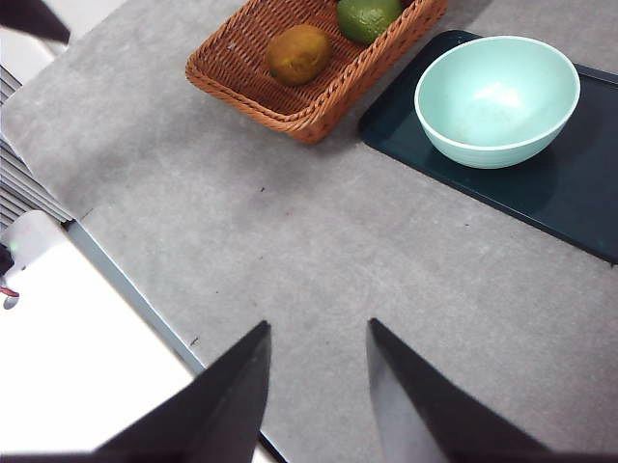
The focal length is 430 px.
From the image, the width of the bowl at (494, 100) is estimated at 11.9 cm.
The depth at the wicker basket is 50.3 cm.
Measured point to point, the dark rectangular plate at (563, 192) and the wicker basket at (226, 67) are 37.3 cm apart.
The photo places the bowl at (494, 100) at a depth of 39.4 cm.
